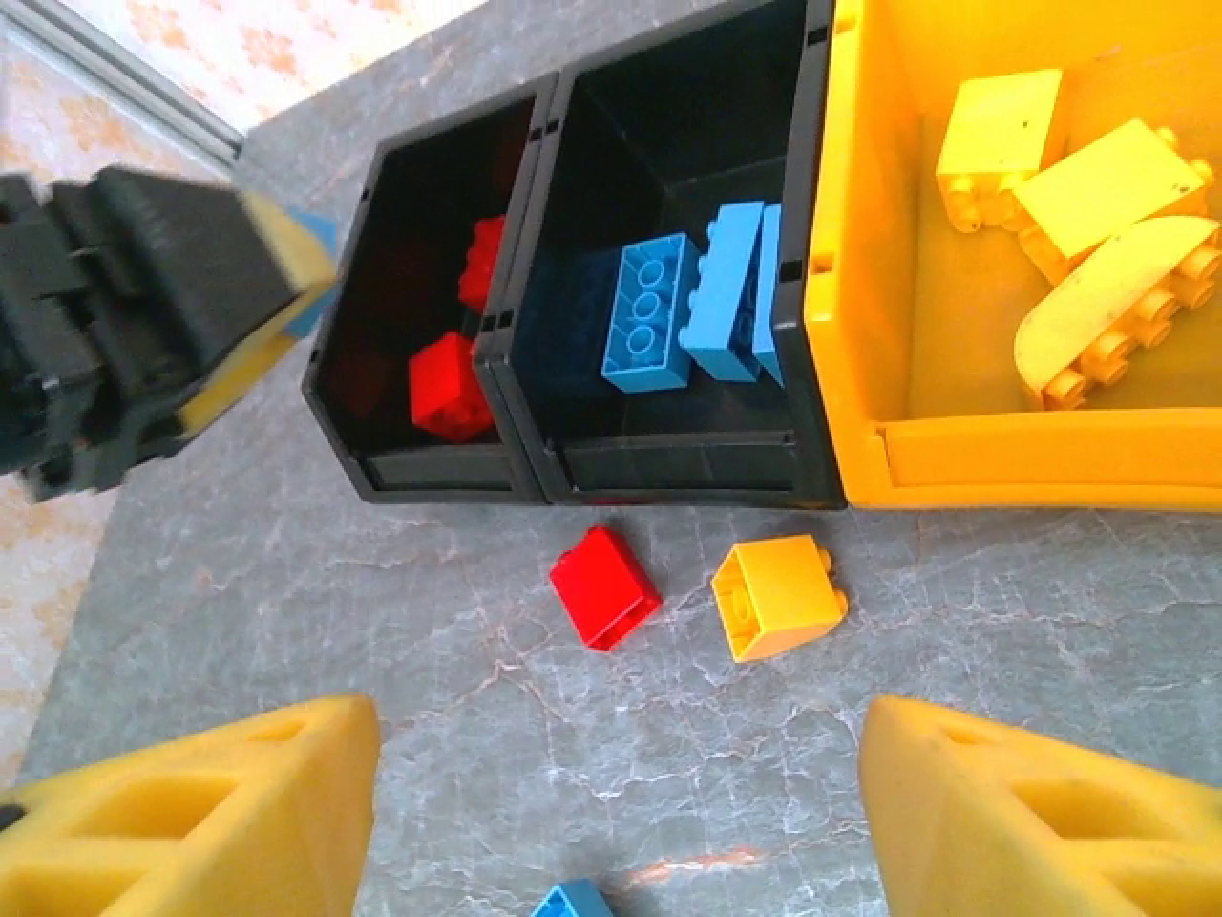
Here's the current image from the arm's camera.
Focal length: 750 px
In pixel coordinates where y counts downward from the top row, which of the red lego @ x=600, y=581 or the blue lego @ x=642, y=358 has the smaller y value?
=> the blue lego
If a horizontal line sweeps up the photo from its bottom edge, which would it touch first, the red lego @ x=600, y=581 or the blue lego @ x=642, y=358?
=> the red lego
